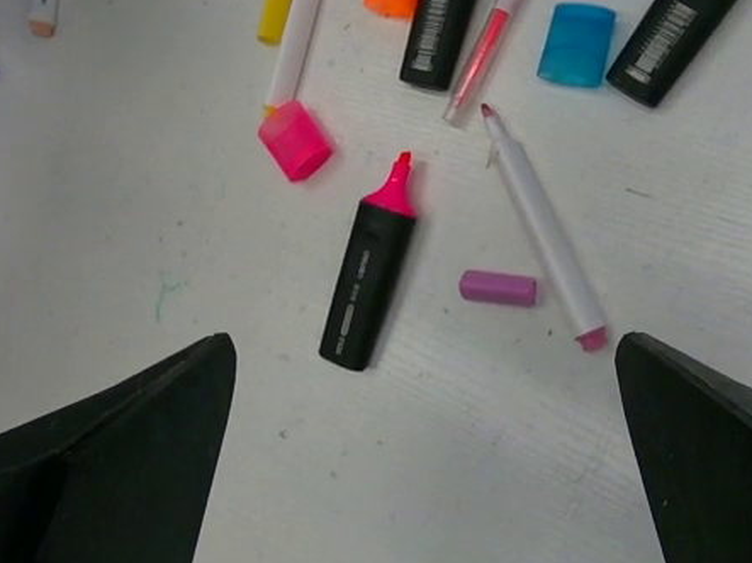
If the white pen at (578, 297) were turned to face the pink cap at (299, 144), would it be facing to the right or left in the photo?
[A] right
[B] left
=> [B]
In the camera's view, which way would the pink cap at (299, 144) need to slide to line up with the lilac cap at (479, 285): left or right?
[A] right
[B] left
=> [A]
Trimming the picture strip by strip from its bottom, does the pink cap at (299, 144) survive longer than the white pen at (578, 297)?
[A] yes
[B] no
=> [A]
Sorting detections by x descending, would the white pen at (578, 297) come after or before an object sitting exactly at the image centre?
[A] after
[B] before
=> [B]
